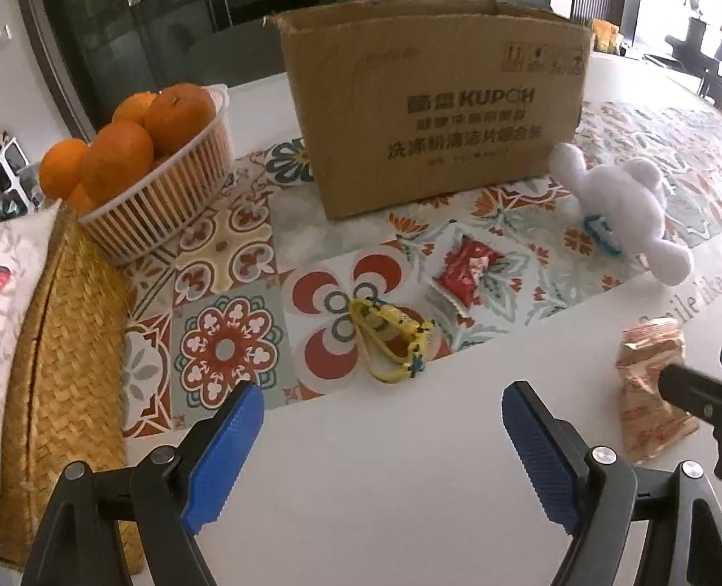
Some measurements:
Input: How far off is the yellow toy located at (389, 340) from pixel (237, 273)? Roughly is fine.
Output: 13 cm
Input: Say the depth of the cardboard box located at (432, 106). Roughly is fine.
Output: 20 cm
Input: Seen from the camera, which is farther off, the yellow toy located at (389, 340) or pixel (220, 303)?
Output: pixel (220, 303)
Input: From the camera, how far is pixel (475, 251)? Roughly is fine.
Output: 22 cm
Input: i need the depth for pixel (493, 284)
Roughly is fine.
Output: 22 cm
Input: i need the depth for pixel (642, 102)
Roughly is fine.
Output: 41 cm
